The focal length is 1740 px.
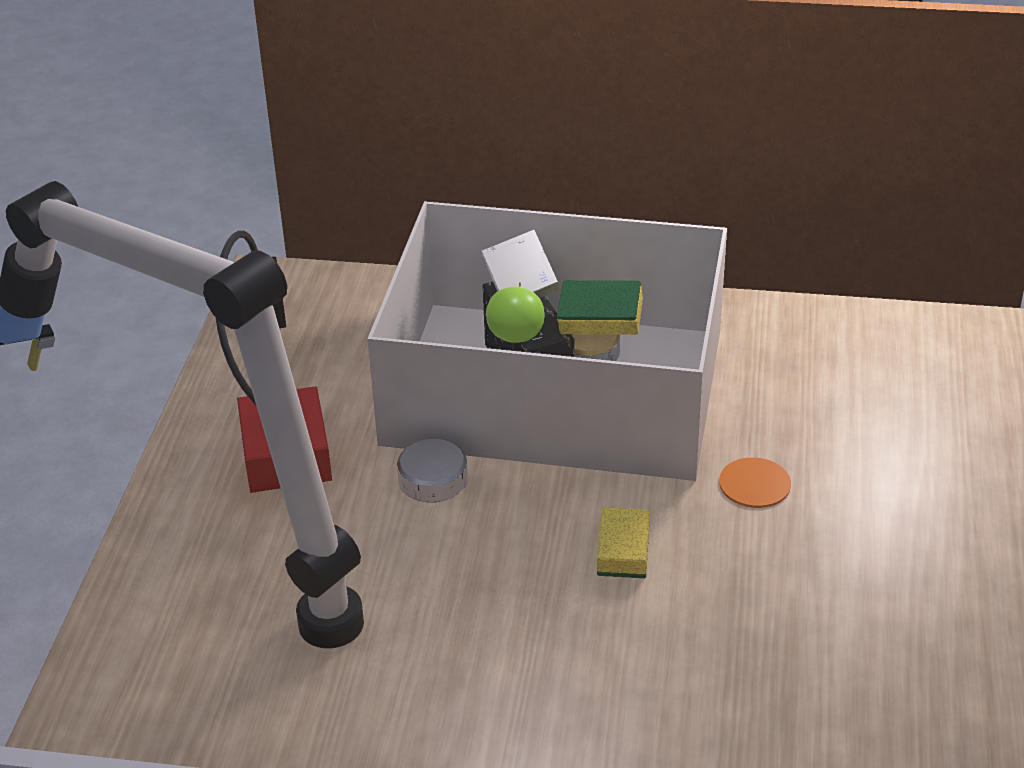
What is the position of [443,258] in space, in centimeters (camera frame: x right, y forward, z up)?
(-9.3, 235.7, 17.0)

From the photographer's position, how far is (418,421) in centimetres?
215.0

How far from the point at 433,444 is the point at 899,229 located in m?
0.90

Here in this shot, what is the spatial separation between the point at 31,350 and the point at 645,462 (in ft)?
2.52

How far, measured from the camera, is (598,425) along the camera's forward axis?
82.63 inches

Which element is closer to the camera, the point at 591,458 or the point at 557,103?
the point at 591,458

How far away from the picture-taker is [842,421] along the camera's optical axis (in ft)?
7.24

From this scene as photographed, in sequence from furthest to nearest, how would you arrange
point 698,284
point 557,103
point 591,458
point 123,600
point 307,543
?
point 557,103 → point 698,284 → point 591,458 → point 123,600 → point 307,543

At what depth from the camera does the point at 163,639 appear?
76.53 inches

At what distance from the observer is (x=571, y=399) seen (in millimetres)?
2081

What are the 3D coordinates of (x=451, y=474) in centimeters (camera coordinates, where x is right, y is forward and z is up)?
(-7.3, 209.3, -10.9)

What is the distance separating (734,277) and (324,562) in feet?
3.58

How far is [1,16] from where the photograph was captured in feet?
16.28

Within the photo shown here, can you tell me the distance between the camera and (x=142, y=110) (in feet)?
14.88

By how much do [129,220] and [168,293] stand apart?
0.33 m

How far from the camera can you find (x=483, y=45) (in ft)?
8.32

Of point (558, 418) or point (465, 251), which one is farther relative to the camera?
point (465, 251)

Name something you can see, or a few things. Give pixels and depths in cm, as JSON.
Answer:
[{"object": "sponge", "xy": [623, 543], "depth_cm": 200.4}, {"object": "coaster", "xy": [755, 482], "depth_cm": 211.5}]
